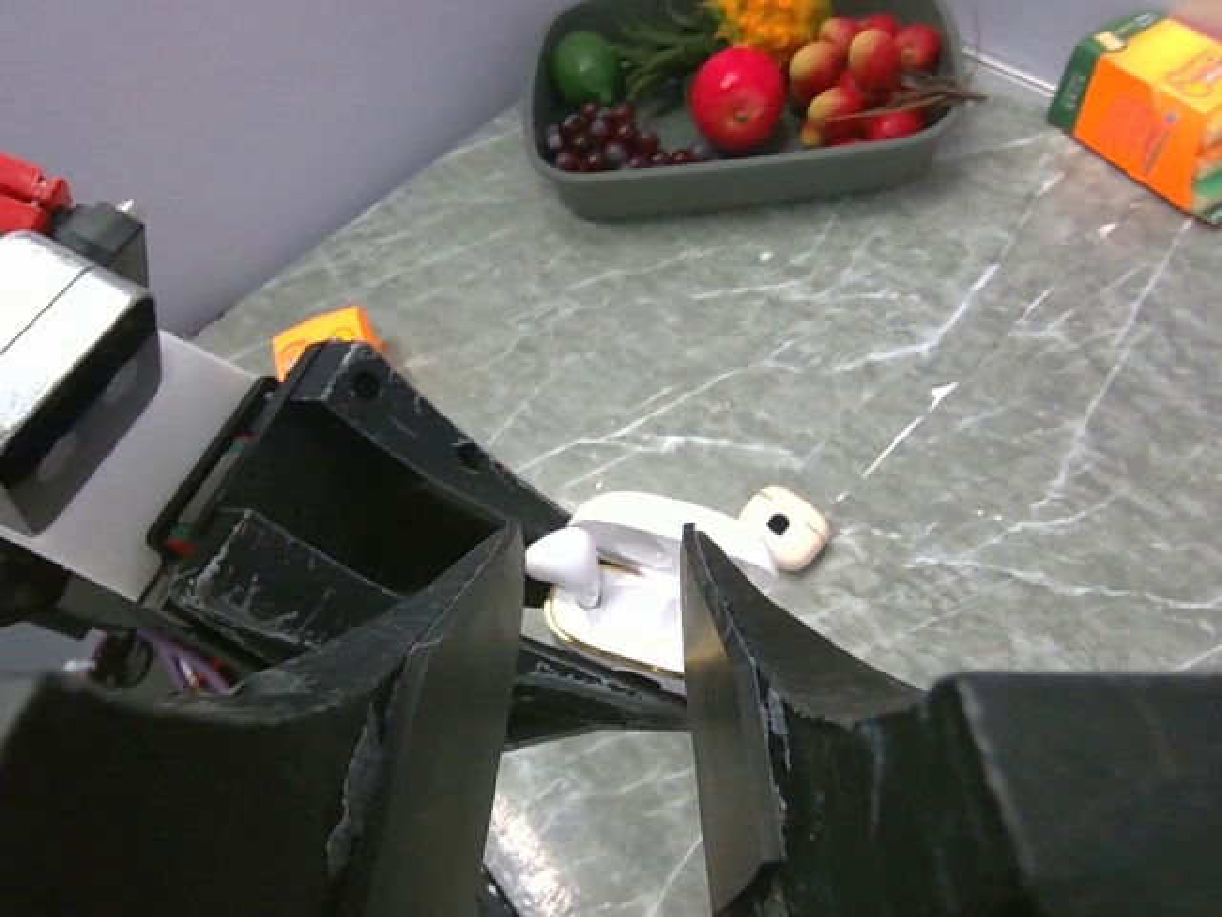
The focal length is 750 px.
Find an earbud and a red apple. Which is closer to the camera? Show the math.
Earbud: pixel (562, 558), depth ≈ 18.2 cm
Red apple: pixel (816, 65), depth ≈ 59.7 cm
Comparison: 18.2 < 59.7
Closer: earbud
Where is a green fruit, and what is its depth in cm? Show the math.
Location: (587, 71)
Opposite edges: (552, 67), (621, 67)
Size in pixels = 621 - 552 = 69 px
Actual size ≈ 6.3 cm
Depth = focal length * actual size / size in pixels = 750 * 6.3 / 69 = 68.5 cm
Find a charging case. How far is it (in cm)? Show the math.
Location: (634, 629)
Opposite edges: (629, 670), (690, 505)
Size in pixels = sqrt((690 - 629)^2 + (670 - 505)^2) = 176 px
Actual size ≈ 4.2 cm
Depth = focal length * actual size / size in pixels = 750 * 4.2 / 176 = 17.9 cm
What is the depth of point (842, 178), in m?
0.587
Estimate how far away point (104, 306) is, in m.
0.129
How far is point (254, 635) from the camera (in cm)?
15.4
